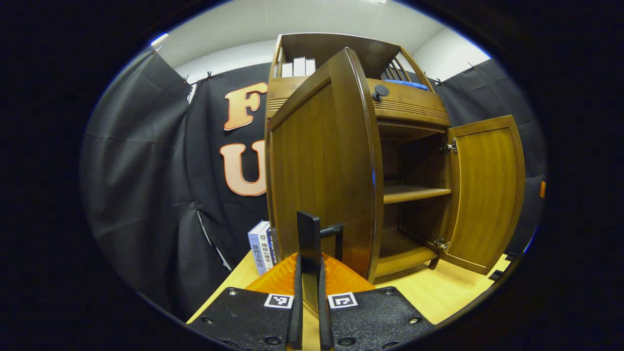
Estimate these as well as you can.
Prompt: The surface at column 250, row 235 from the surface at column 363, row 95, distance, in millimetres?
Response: 511

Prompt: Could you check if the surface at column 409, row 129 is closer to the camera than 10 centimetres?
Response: no

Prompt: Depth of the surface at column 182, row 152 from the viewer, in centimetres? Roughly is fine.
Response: 65

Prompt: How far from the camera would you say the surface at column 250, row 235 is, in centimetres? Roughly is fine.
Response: 45

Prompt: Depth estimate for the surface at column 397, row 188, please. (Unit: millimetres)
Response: 517

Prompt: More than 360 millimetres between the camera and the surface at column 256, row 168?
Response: yes

